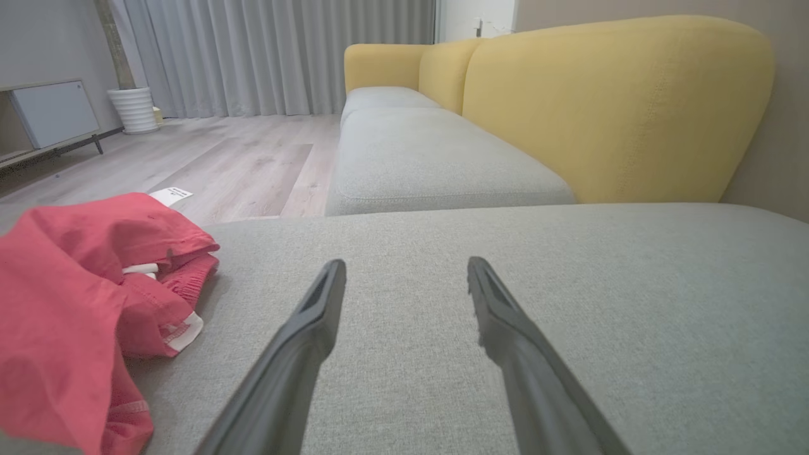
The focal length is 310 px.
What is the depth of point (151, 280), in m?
0.242
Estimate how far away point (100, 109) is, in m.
2.474
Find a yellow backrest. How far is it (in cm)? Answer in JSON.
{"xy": [627, 100], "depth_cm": 60.0}
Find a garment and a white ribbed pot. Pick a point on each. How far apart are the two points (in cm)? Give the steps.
Garment: pixel (91, 313), depth: about 17.7 cm
White ribbed pot: pixel (133, 105), depth: about 257.6 cm
Difference across the image: about 249.8 cm
Depth difference = 257.6 - 17.7 = 239.9 cm
Straight-line distance = sqrt(difference across the image^2 + depth difference^2) = sqrt(249.8^2 + 239.9^2) = 346.3 cm
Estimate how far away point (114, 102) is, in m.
2.545
